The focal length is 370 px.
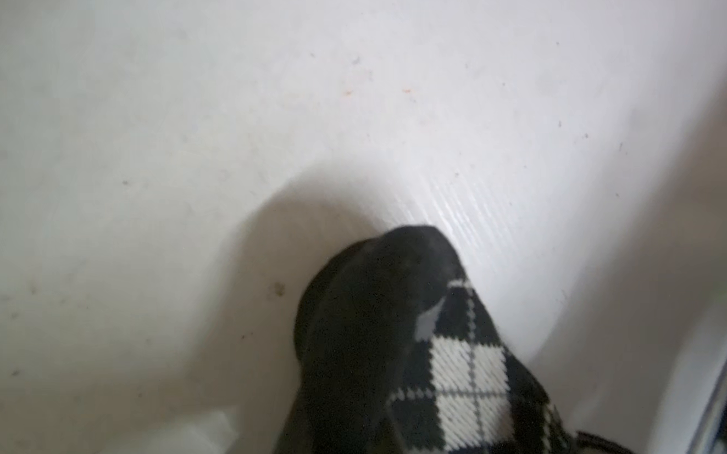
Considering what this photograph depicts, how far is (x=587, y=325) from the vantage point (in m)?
0.161

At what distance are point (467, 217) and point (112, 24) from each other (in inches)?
4.19

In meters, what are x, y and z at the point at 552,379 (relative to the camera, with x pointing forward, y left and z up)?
(0.151, -0.072, -0.054)

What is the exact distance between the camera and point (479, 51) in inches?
4.76

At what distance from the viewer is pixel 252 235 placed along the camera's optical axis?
88 mm

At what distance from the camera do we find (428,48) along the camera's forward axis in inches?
4.35

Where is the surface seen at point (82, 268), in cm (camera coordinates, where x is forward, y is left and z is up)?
(7.1, 5.6, -0.8)

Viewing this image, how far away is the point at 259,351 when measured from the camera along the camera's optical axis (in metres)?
0.093

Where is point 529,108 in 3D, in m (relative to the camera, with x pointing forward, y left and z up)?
(0.135, -0.060, 0.041)

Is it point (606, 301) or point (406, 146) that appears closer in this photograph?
point (406, 146)

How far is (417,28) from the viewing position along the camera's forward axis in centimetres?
10.8

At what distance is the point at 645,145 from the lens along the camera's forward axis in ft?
0.582

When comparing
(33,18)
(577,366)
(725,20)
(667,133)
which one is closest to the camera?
(33,18)

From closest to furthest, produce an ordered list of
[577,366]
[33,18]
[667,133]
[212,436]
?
[33,18], [212,436], [577,366], [667,133]

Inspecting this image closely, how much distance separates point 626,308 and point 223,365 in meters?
0.175

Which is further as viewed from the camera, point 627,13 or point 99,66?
point 627,13

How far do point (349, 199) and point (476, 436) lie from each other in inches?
2.95

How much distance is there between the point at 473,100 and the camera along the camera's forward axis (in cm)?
12.1

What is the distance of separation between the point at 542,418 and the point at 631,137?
0.400ft

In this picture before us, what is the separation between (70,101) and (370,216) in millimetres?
73

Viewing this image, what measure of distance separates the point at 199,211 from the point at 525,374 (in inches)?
4.48

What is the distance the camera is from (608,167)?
0.534 feet
